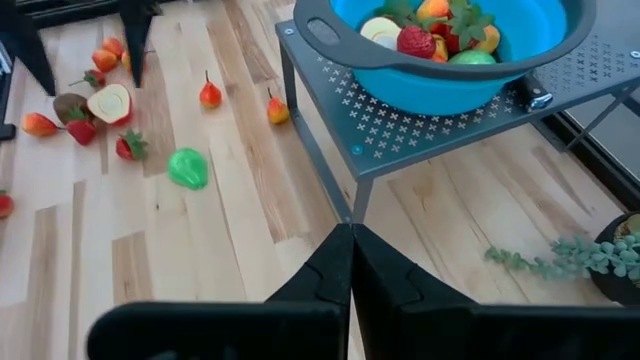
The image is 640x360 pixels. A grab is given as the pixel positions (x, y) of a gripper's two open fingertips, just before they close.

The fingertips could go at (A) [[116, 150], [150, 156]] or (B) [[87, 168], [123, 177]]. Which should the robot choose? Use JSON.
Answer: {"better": "A", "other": "misses"}

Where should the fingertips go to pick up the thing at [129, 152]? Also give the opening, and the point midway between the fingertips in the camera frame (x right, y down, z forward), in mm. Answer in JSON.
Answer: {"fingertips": [[114, 164], [153, 139]], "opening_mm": 58, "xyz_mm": [-250, -40, 432]}

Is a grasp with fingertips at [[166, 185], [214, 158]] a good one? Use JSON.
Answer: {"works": true}

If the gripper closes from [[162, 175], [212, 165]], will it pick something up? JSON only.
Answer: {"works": true}

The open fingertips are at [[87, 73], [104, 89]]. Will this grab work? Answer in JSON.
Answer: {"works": true}

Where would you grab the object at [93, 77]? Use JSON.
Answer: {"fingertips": [[83, 80], [109, 80]]}

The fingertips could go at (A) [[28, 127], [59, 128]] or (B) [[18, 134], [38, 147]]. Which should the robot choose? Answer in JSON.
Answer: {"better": "A", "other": "slips"}

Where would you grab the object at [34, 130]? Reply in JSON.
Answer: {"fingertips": [[29, 150], [53, 110]]}

